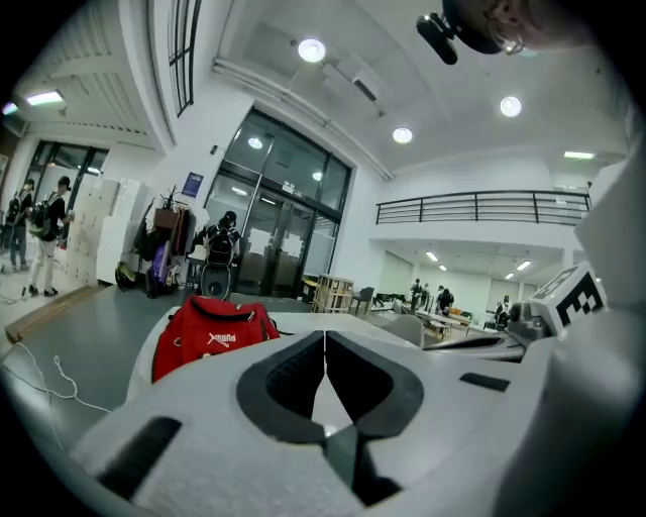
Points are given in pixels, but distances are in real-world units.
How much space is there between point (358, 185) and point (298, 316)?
15.319ft

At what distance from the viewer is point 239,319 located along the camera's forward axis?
1.353 feet

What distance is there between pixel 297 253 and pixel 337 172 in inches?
114.35

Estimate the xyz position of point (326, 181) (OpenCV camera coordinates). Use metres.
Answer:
(0.125, -2.282, 4.227)

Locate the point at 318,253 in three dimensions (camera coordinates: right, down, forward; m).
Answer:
(-0.108, -0.127, 4.286)

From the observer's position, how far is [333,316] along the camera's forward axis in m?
1.01

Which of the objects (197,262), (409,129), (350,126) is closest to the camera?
(197,262)

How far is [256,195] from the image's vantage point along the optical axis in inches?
122.74

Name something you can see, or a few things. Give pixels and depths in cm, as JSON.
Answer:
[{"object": "red backpack", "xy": [207, 332], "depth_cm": 32.0}]

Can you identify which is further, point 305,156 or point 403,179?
point 403,179

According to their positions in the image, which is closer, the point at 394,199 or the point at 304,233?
the point at 304,233

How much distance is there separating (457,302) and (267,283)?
22.225 feet

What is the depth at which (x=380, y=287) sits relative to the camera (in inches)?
220.44

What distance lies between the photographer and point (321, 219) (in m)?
4.23

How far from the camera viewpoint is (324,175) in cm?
412.3

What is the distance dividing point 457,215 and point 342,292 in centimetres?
344.0

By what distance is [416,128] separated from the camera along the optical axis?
2886 millimetres

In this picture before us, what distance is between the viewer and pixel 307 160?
3.80 metres
